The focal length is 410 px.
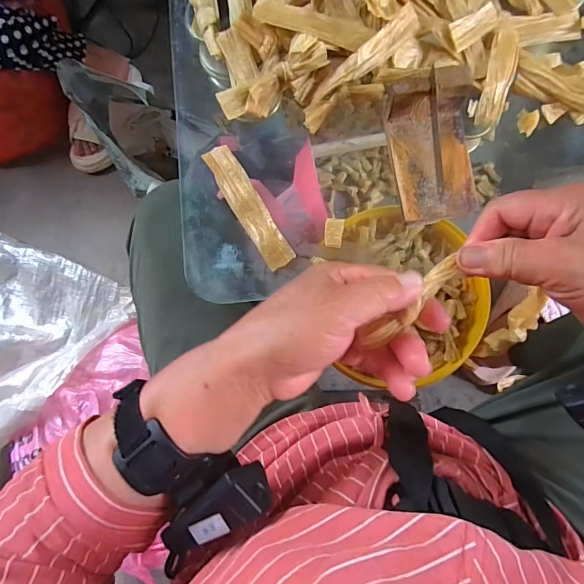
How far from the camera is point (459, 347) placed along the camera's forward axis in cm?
57.8

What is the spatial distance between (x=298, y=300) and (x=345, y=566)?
13.0 cm

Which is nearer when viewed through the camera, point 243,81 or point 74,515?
point 74,515

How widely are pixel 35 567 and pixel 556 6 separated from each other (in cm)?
56.2

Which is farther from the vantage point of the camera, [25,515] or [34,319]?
[34,319]

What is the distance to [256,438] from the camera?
1.269 ft

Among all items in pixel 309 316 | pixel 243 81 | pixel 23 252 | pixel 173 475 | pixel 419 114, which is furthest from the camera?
pixel 23 252

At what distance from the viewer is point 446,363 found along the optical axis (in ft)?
1.864

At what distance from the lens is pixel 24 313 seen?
2.835 feet

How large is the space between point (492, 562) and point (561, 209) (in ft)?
0.623

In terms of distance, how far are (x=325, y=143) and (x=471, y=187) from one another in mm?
522

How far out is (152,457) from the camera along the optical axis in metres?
0.228

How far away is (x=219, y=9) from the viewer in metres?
0.400

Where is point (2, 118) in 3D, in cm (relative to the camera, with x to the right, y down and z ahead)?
(-58.6, -35.2, 82.8)

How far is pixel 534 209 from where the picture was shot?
227mm

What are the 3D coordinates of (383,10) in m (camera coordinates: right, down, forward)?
(0.077, -0.237, 0.344)

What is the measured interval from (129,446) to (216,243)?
19.8 centimetres

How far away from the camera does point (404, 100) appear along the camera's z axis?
1.058ft

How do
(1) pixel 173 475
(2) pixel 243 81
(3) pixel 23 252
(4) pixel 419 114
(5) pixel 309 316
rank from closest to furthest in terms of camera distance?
(5) pixel 309 316
(1) pixel 173 475
(4) pixel 419 114
(2) pixel 243 81
(3) pixel 23 252

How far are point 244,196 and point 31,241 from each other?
0.732 metres

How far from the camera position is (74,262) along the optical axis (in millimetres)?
841

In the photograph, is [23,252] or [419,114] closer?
[419,114]

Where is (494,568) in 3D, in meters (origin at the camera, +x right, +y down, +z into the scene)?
(0.105, 0.143, 0.212)
